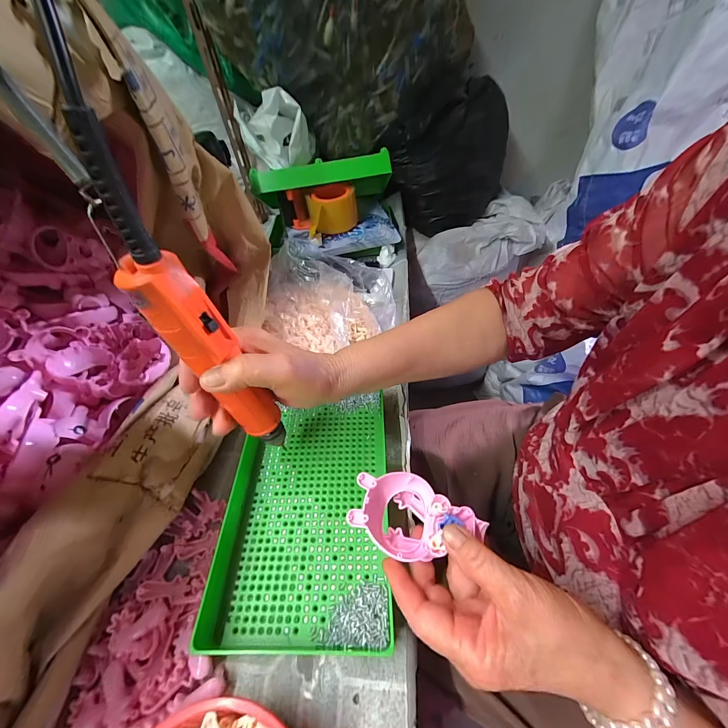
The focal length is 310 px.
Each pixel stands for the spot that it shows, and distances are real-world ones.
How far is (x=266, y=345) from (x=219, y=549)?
19.6cm

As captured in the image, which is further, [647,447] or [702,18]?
[702,18]

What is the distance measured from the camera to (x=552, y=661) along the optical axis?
171mm

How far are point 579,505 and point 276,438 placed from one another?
0.904 feet

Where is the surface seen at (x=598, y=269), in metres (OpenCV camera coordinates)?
(0.190, -0.076, 0.251)

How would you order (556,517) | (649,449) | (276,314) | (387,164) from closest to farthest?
(649,449) → (556,517) → (276,314) → (387,164)

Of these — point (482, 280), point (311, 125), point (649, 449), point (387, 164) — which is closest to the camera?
point (649, 449)

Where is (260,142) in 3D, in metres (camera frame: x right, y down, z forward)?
(-0.188, -0.403, 0.564)

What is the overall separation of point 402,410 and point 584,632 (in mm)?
236

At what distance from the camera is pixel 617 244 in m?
0.240

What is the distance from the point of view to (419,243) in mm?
679

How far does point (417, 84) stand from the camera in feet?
1.703

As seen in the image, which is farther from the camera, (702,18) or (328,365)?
(702,18)

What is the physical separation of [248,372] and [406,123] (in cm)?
56.6

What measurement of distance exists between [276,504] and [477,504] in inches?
10.05

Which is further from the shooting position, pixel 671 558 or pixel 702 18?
pixel 702 18

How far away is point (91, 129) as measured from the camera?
0.118m

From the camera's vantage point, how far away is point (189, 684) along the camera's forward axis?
22.7 centimetres

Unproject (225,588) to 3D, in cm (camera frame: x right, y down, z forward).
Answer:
(-11.9, 19.3, 26.6)

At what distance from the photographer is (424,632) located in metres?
0.195

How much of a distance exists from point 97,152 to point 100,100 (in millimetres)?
184

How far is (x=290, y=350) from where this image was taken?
0.790 feet

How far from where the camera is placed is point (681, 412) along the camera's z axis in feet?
0.627
